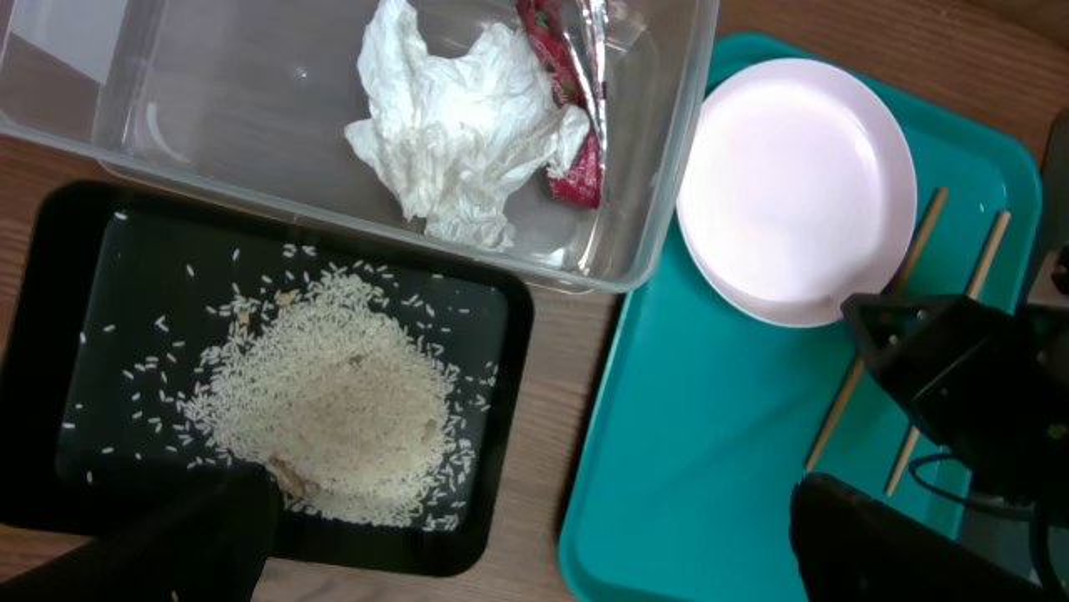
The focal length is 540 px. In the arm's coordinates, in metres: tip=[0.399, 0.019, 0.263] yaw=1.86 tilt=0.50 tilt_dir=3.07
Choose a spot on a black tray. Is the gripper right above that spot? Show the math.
Black tray: at (106, 276)
Going straight down, the gripper lands at: (458, 356)
Error right in the picture: about -0.210 m
Error up in the picture: about 0.049 m
Picture right, in the arm's axes = (cos(yaw), sin(yaw)) = (cos(1.86), sin(1.86)) = (-0.285, 0.958)
Picture up, in the arm's axes = (-sin(yaw), cos(yaw)) = (-0.958, -0.285)
Move = error right * picture right + error up * picture up = -0.210 * (-0.285, 0.958) + 0.049 * (-0.958, -0.285) = (0.013, -0.215) m
Goal = tip + move = (0.399, 0.019) + (0.013, -0.215) = (0.412, -0.196) m
Length of the move = sqrt(0.013^2 + (-0.215)^2) = 0.215 m
Lined up (within 0.02 m)? 0.215 >= 0.02, so no
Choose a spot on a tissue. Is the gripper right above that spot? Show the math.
Tissue: at (465, 131)
Going straight down, the gripper lands at: (458, 356)
Error right in the picture: about 0.001 m
Error up in the picture: about 0.139 m
Picture right, in the arm's axes = (cos(yaw), sin(yaw)) = (cos(1.86), sin(1.86)) = (-0.285, 0.958)
Picture up, in the arm's axes = (-sin(yaw), cos(yaw)) = (-0.958, -0.285)
Move = error right * picture right + error up * picture up = 0.001 * (-0.285, 0.958) + 0.139 * (-0.958, -0.285) = (-0.133, -0.039) m
Goal = tip + move = (0.399, 0.019) + (-0.133, -0.039) = (0.266, -0.020) m
Length of the move = sqrt((-0.133)^2 + (-0.039)^2) = 0.139 m
Lined up (within 0.02 m)? 0.139 >= 0.02, so no
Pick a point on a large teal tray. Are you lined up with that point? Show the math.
Large teal tray: at (722, 382)
Going straight down, the gripper lands at: (458, 356)
Error right in the picture: about 0.188 m
Error up in the picture: about -0.019 m
Picture right, in the arm's axes = (cos(yaw), sin(yaw)) = (cos(1.86), sin(1.86)) = (-0.285, 0.958)
Picture up, in the arm's axes = (-sin(yaw), cos(yaw)) = (-0.958, -0.285)
Move = error right * picture right + error up * picture up = 0.188 * (-0.285, 0.958) + (-0.019) * (-0.958, -0.285) = (-0.035, 0.186) m
Goal = tip + move = (0.399, 0.019) + (-0.035, 0.186) = (0.364, 0.205) m
Length of the move = sqrt((-0.035)^2 + 0.186^2) = 0.189 m
Lined up (within 0.02 m)? 0.189 >= 0.02, so no
